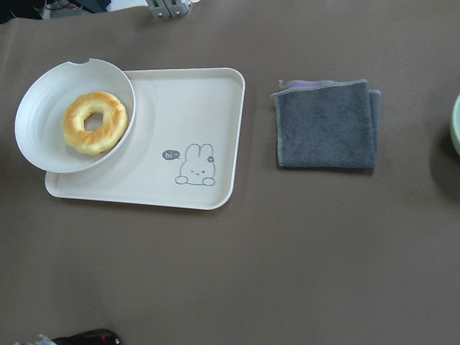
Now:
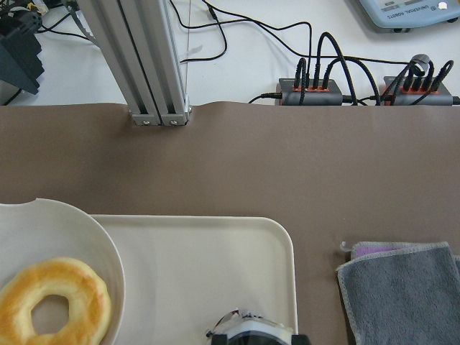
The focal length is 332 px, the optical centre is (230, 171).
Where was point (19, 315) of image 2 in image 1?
[76, 118]
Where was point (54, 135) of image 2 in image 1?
[106, 29]
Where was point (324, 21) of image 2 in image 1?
out of view
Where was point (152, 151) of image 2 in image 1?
[163, 33]
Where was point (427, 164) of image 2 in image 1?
[366, 26]
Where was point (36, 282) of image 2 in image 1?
[85, 102]
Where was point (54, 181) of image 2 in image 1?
[103, 56]
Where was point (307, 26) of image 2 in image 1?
out of view
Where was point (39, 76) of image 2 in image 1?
[108, 5]
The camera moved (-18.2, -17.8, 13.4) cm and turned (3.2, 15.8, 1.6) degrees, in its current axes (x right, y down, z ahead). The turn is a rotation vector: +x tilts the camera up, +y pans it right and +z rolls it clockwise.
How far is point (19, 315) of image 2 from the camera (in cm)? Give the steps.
Match in image 1: (76, 118)
Lens distortion: small
Corrected for the turn = (76, 118) rotated by (-3.2, -15.8, -1.6) degrees = (-55, 135)
Shift in y = 135 − 315 = -180 px
Pixels from centre = 135 − 171 = -36 px
Depth = (focal length × move down − pixels from centre × move ahead) / shift = (332 × (-17.8) − (-36) × 13.4) / (-180) = (-5909.6 − (-482.4)) / (-180) = -5427.2 / (-180) = 30.2 cm
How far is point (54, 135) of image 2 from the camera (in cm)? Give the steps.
Match in image 1: (106, 29)
Lens distortion: small
Corrected for the turn = (106, 29) rotated by (-3.2, -15.8, -1.6) degrees = (-13, 35)
Shift in y = 35 − 135 = -100 px
Pixels from centre = 35 − 171 = -136 px
Depth = (focal length × move down − pixels from centre × move ahead) / shift = (332 × (-17.8) − (-136) × 13.4) / (-100) = (-5909.6 − (-1822.4)) / (-100) = -4087.2 / (-100) = 40.9 cm
